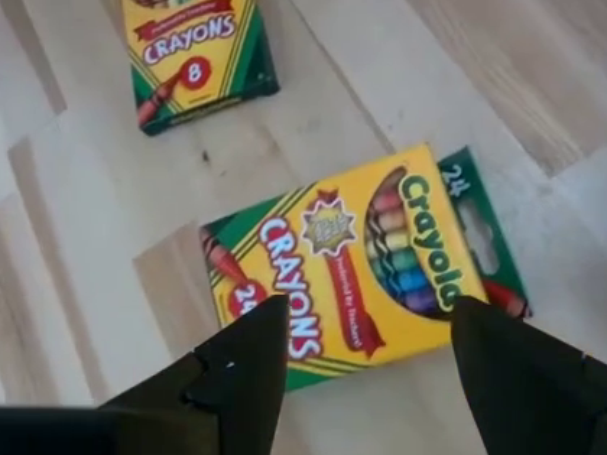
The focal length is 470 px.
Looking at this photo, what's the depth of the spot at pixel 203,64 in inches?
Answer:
9.1
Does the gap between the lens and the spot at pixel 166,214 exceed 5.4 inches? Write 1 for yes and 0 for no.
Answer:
1
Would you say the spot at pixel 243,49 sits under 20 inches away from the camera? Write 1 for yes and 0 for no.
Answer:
1
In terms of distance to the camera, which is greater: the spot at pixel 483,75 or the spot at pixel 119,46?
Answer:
spot at pixel 119,46
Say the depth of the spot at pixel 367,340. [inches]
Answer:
6.4
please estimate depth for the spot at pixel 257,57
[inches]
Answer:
8.8
